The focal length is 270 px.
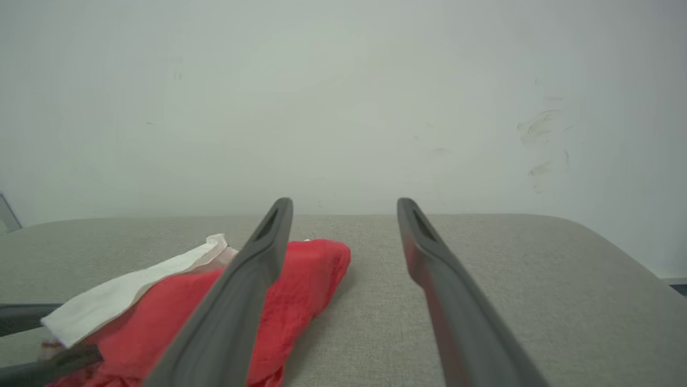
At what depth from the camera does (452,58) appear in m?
0.487

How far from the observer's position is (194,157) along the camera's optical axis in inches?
24.51

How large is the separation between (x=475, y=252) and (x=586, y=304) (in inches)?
4.63

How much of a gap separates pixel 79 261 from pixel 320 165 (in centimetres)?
43.6

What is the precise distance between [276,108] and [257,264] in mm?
529

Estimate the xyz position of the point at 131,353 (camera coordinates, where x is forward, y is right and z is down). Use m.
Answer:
(0.165, -0.138, 0.108)

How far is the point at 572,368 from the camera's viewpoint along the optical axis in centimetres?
19.9

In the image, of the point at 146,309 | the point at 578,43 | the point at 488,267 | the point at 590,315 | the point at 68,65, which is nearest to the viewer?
the point at 146,309

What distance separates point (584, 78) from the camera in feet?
1.554

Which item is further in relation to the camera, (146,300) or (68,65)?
(68,65)

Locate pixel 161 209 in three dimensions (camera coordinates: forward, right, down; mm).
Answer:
(694, -481, 51)

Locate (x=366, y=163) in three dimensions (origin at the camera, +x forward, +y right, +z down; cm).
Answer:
(58.5, 5.4, -5.9)

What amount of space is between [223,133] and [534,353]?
2.071ft

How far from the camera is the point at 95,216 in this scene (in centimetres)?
73.4

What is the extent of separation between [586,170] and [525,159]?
0.135m

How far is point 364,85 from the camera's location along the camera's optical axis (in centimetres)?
52.2

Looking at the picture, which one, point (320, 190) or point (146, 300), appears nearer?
point (146, 300)

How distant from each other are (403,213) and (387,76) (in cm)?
47.9

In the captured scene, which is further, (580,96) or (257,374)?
(580,96)

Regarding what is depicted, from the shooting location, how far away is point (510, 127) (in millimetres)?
523

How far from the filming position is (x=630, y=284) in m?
0.274

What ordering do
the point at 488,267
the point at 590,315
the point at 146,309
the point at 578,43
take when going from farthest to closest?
1. the point at 578,43
2. the point at 488,267
3. the point at 590,315
4. the point at 146,309

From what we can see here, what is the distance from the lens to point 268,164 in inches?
24.02
